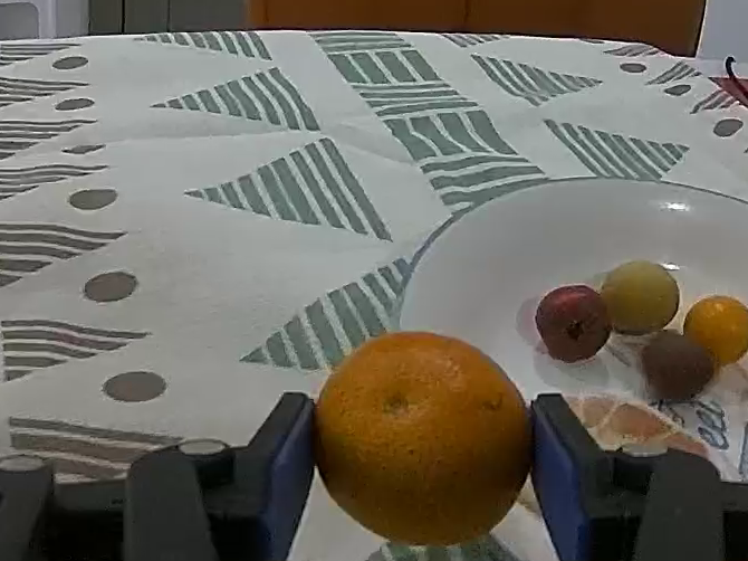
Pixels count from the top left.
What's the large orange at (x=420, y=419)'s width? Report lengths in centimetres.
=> 3.5 cm.
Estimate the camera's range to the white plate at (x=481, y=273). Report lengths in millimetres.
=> 262 mm.
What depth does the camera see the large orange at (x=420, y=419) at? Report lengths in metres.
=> 0.129 m.
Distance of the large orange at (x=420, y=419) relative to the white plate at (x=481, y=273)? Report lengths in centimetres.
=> 13.5 cm.
